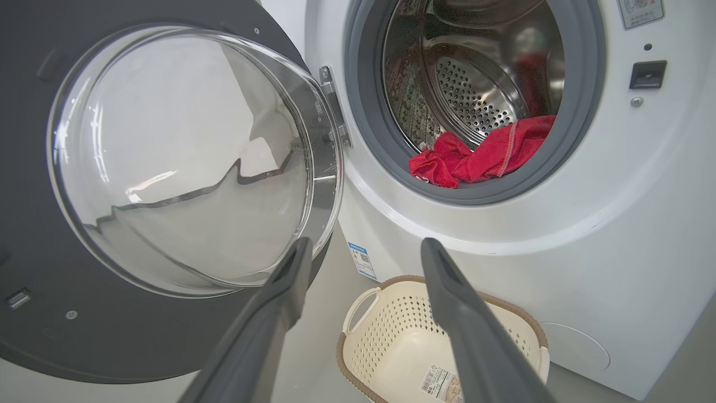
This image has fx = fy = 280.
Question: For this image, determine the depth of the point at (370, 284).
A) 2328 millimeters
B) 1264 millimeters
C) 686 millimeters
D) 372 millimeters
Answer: C

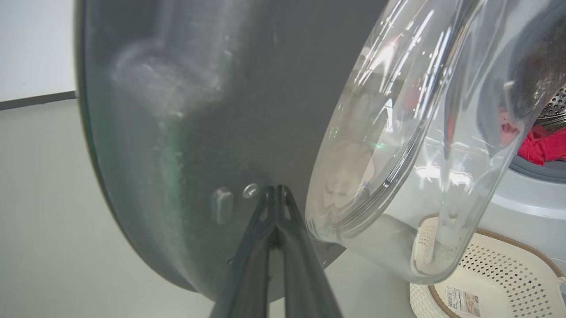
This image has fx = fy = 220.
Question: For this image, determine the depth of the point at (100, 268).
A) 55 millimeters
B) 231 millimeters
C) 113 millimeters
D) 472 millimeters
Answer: D

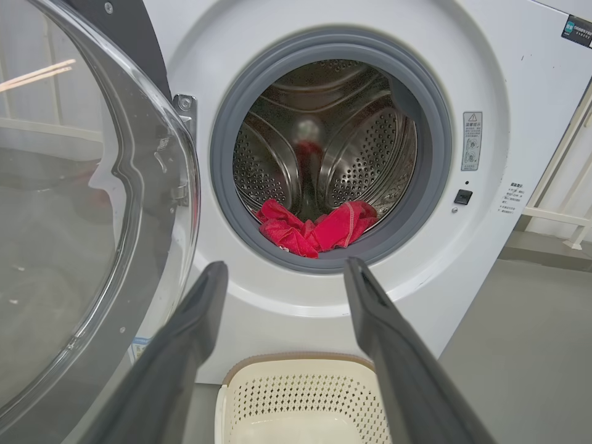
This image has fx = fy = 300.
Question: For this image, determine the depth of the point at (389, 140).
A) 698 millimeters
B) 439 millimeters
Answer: A

